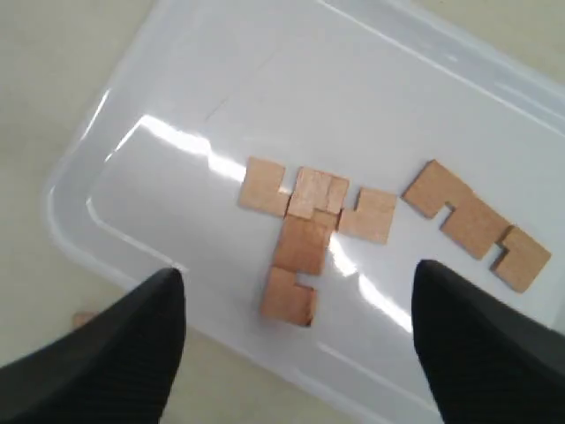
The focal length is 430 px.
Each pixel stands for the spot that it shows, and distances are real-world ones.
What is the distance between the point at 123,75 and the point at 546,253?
0.229 metres

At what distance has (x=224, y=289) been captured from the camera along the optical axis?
21.2 cm

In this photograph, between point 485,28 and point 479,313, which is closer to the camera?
point 479,313

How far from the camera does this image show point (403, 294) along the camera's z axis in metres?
0.218

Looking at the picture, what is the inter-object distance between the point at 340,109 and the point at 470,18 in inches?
3.42

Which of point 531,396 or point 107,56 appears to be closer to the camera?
point 531,396

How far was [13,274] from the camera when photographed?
20.9cm

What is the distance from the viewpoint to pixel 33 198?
0.212 metres

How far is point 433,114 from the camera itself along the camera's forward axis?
0.744 feet

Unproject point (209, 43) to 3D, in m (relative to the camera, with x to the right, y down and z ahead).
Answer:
(-0.037, -0.078, 0.224)

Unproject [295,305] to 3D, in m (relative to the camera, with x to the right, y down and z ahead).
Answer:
(0.007, 0.054, 0.213)

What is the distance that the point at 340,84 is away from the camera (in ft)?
0.739

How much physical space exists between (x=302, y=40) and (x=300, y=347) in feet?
0.509

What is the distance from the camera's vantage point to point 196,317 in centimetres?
21.1

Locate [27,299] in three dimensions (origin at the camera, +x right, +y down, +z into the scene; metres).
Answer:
(-0.120, 0.049, 0.208)

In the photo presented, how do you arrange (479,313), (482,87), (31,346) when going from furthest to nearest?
(482,87) → (31,346) → (479,313)

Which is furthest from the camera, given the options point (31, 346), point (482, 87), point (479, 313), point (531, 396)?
point (482, 87)

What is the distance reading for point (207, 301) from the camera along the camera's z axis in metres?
0.211

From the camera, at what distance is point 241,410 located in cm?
21.1

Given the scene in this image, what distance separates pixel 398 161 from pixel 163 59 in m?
0.130

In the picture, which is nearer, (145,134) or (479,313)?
(479,313)

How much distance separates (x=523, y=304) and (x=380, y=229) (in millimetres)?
82

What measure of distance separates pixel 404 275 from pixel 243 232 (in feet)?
0.275
